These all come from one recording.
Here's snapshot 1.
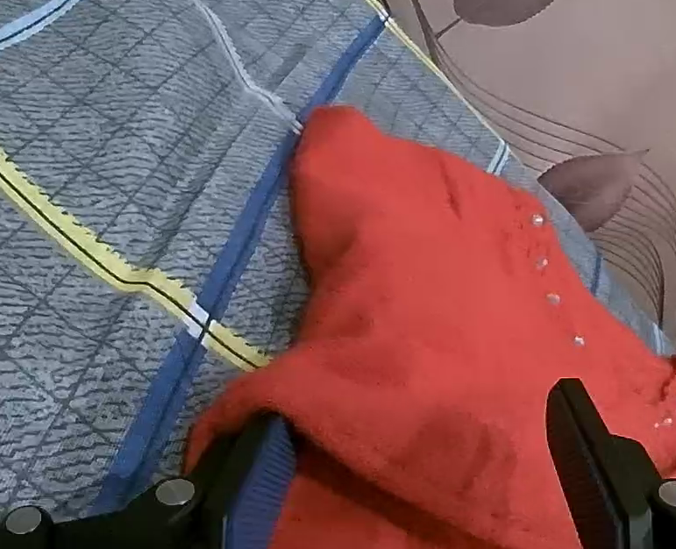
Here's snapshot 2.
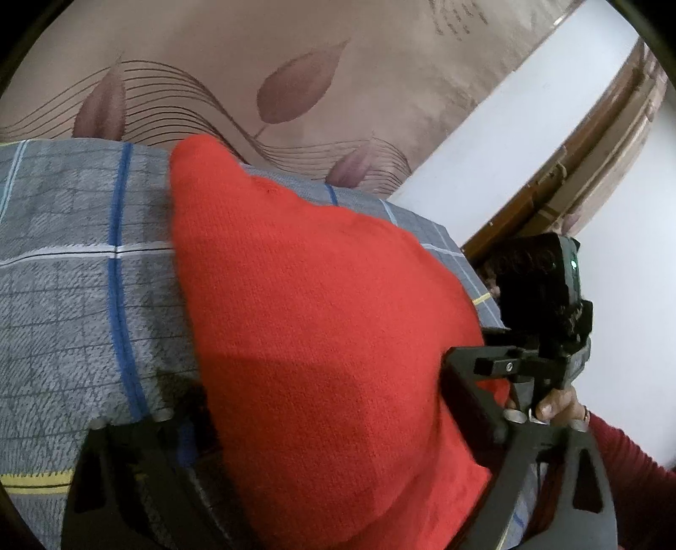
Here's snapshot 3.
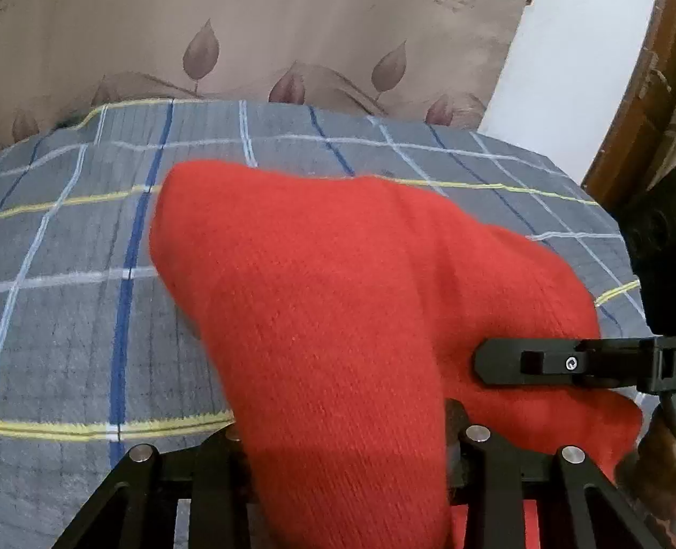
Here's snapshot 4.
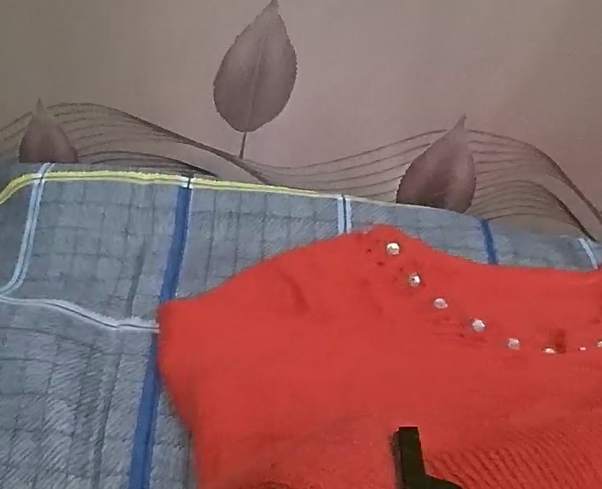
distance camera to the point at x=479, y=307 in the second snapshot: 40.4 cm
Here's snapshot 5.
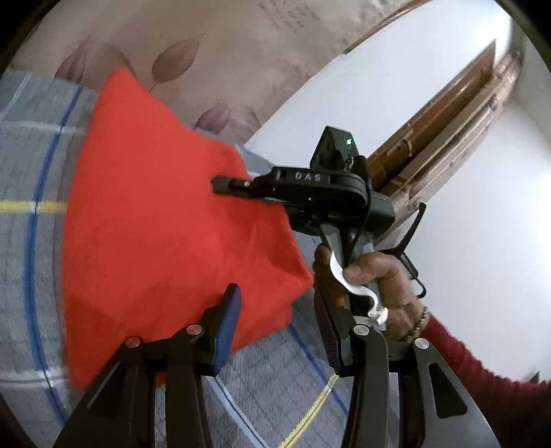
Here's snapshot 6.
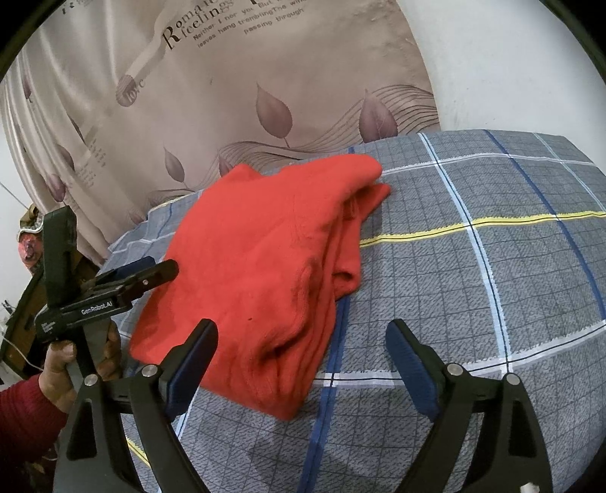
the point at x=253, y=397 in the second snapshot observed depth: 6.8 cm
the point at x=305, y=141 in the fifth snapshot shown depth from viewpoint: 51.0 cm
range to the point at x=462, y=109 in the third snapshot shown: 54.0 cm
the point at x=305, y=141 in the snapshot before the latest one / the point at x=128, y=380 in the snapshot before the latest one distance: 55.9 cm
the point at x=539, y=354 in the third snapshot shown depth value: 10.8 cm
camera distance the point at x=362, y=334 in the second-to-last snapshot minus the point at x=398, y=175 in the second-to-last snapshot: -88.7 cm
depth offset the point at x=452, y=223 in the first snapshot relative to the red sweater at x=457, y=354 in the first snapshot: 6.2 cm
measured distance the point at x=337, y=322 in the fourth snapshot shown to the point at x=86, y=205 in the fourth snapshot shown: 17.6 cm
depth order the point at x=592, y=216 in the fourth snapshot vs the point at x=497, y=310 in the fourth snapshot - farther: the point at x=592, y=216 in the fourth snapshot
